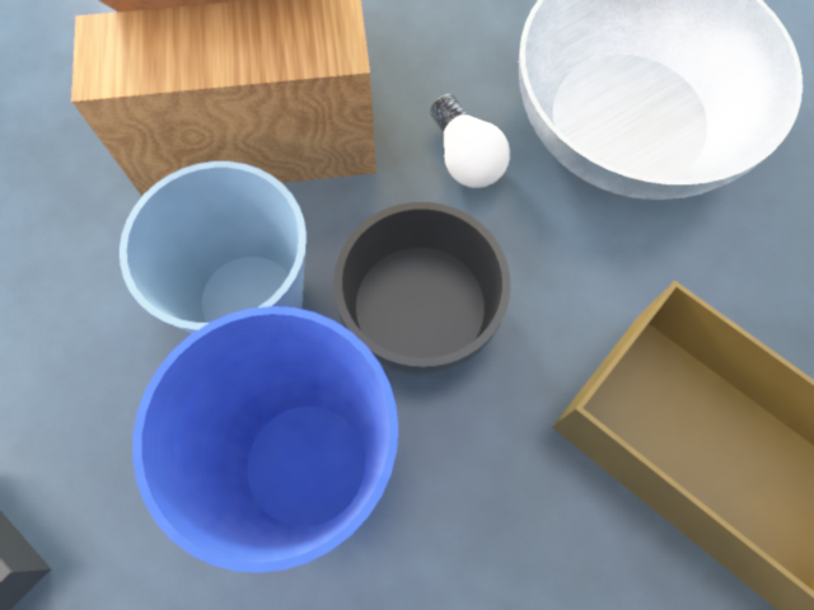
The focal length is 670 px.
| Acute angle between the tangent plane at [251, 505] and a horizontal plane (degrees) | 82 |
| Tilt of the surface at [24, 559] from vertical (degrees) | 0 |
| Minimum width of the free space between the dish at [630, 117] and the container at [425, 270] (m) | 0.06 |
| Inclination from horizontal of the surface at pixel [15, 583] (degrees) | 90 |
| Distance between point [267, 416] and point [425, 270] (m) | 0.11 |
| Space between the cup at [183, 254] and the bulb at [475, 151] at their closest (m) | 0.10 |
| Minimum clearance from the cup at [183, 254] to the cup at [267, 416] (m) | 0.01 |
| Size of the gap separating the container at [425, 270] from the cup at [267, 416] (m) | 0.02 |
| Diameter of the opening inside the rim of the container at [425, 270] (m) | 0.08 |
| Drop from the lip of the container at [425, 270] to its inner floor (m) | 0.04 |
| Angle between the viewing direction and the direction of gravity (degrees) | 20 |
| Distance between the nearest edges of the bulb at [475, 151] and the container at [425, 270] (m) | 0.03 |
